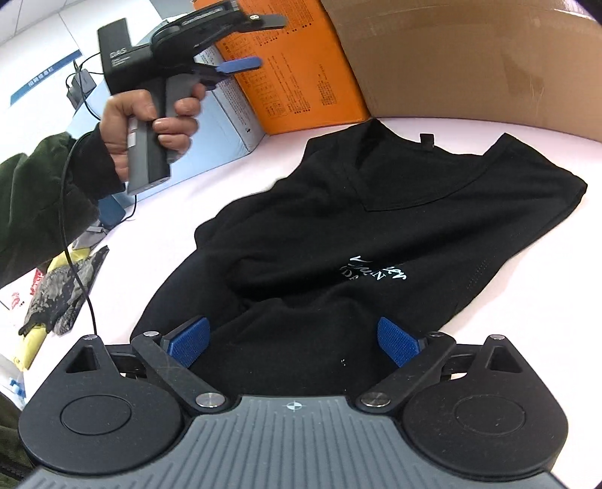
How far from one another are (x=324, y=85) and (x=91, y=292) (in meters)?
0.536

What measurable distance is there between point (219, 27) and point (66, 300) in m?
0.519

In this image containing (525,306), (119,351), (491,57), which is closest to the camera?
(119,351)

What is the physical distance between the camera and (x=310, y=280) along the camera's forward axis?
0.655ft

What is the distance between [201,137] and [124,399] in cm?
49.1

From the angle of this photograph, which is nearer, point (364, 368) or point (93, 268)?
point (364, 368)

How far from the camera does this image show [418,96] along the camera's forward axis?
0.305 meters

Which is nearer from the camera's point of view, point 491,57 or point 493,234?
point 493,234

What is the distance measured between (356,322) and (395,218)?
0.102 meters

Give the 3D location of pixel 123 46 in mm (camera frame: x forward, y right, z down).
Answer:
(159, -144, -175)

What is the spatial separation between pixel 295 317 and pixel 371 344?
0.187 ft

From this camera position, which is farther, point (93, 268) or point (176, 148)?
point (93, 268)

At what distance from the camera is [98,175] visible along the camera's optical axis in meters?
0.211

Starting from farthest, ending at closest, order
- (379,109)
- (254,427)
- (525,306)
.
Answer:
(379,109) > (525,306) > (254,427)

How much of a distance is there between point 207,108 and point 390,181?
343mm

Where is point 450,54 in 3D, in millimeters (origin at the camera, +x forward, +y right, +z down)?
(231, 193, -235)

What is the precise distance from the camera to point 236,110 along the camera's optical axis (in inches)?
16.88

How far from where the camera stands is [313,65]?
0.353 meters

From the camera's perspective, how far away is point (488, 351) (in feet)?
0.219

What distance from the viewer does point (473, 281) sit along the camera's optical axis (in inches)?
5.10

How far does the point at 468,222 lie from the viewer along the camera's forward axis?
0.150m

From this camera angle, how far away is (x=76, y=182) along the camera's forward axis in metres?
0.205

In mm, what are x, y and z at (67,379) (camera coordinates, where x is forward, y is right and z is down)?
(50, -59, 35)
